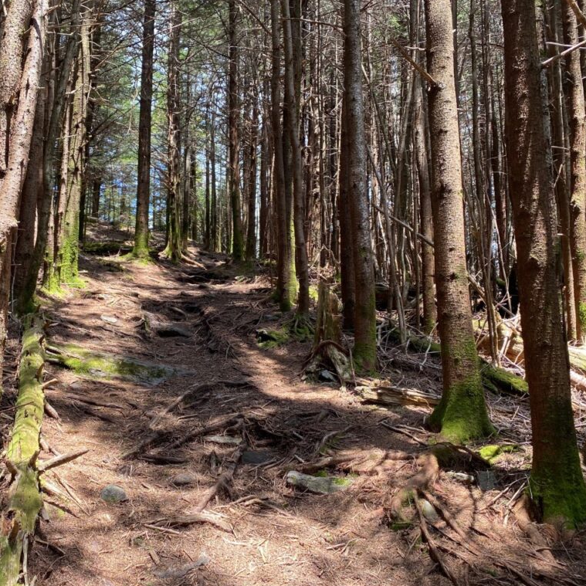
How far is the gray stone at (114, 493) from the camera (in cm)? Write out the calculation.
Edge pixels: (100, 495), (127, 495)
True span ≈ 20.3 cm
Span in the image = 127 − 100 = 27 px
Focal length ≈ 520 px
Distance from the camera = focal length × true span / span in the image = 520 × 20.3 / 27 = 391.0 cm
